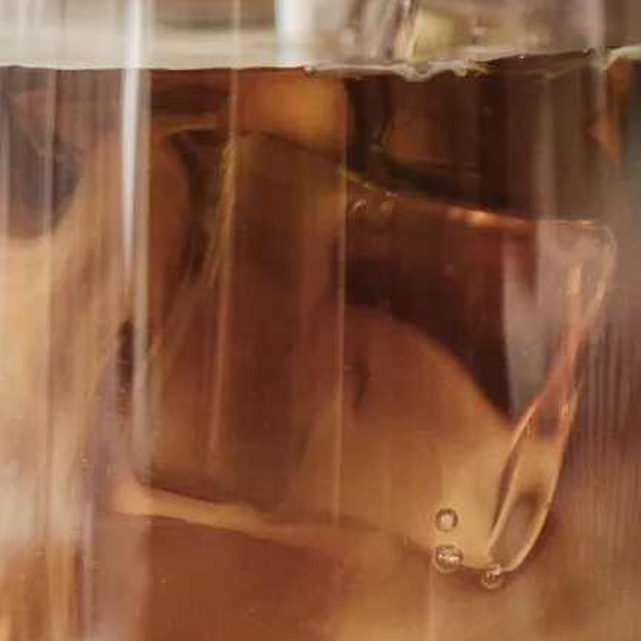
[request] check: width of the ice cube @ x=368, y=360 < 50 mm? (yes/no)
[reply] yes
